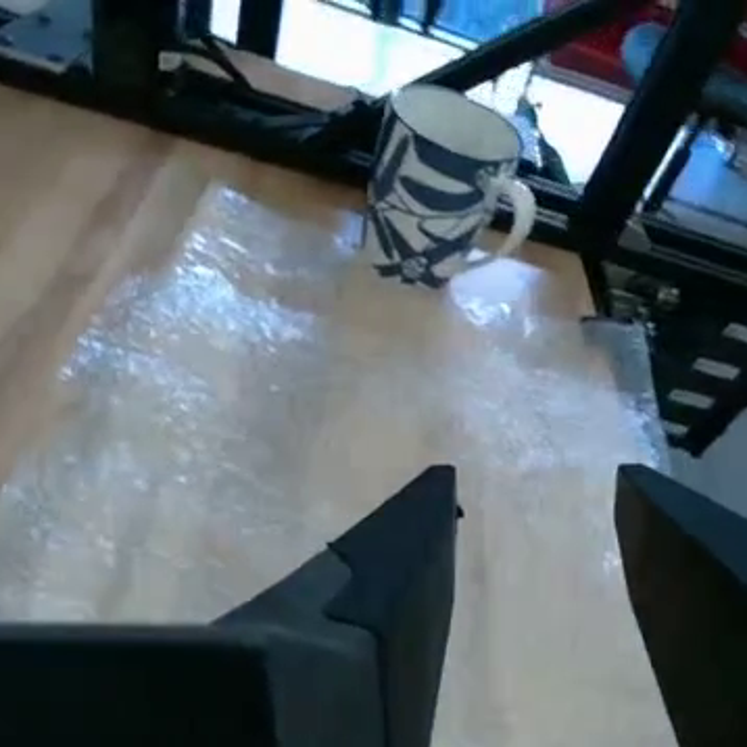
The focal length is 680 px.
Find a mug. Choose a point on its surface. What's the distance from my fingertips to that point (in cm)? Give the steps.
Where the fingertips would meet: at (519, 501), depth ≈ 11.0 cm
Mug: at (441, 190), depth ≈ 37.4 cm
Forward = object depth − fingertip depth = 37.4 − 11.0 = 26.4 cm
Right of the fingertips ≈ -1.8 cm
Down from the fingertips ≈ -12.5 cm
Straight-line distance = √(forward² + right² + down²) = √(26.4² + (-1.8)² + (-12.5)²) = 29.3 cm
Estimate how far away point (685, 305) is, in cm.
60.1
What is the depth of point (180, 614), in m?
0.25
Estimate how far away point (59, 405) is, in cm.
29.2
